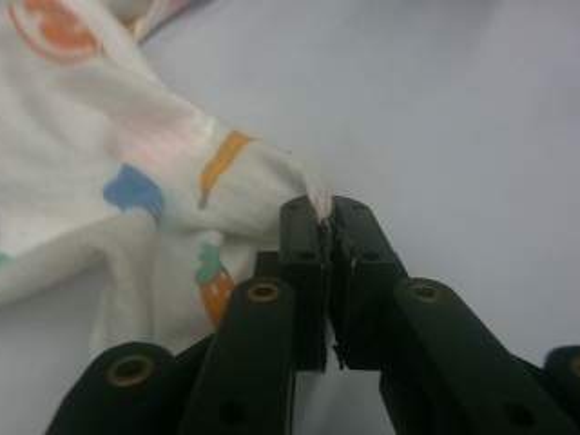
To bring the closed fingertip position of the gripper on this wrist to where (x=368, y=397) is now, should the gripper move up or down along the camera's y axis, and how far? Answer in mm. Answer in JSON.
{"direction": "down", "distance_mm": 39}

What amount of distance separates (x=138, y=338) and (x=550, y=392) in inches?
3.17

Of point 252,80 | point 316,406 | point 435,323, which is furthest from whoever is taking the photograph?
point 252,80

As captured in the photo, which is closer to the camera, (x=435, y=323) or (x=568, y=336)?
(x=435, y=323)

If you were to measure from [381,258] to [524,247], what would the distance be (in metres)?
0.068

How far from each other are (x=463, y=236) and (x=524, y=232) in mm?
19

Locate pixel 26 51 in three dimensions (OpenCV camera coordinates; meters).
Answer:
(-0.099, -0.062, 0.146)

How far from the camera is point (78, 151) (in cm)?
12.5

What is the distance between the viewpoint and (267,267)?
0.087 metres

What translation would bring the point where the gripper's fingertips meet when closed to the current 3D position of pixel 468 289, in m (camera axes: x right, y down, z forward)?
(0.044, 0.013, 0.001)

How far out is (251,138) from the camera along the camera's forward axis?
0.396 ft

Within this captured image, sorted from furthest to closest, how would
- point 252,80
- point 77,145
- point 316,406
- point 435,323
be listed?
1. point 252,80
2. point 77,145
3. point 316,406
4. point 435,323

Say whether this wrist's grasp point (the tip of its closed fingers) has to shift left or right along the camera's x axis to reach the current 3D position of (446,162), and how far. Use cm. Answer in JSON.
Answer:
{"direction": "right", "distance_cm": 4.5}

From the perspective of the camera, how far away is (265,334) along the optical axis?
61 mm

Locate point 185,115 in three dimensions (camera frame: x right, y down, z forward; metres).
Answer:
(-0.034, -0.034, 0.128)

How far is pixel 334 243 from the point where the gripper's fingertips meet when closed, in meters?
0.022

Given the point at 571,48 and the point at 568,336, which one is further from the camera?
the point at 571,48

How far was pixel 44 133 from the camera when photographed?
0.129 metres

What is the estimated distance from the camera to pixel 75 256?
0.098m

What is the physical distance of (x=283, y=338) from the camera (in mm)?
60

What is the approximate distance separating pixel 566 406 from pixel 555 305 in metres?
0.068

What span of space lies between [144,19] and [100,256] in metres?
0.116

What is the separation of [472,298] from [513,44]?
0.368ft

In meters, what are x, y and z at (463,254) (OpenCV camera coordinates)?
(0.052, 0.011, 0.119)

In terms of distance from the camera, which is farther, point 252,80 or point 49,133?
point 252,80

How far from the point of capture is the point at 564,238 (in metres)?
0.121

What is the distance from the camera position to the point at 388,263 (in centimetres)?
7.6
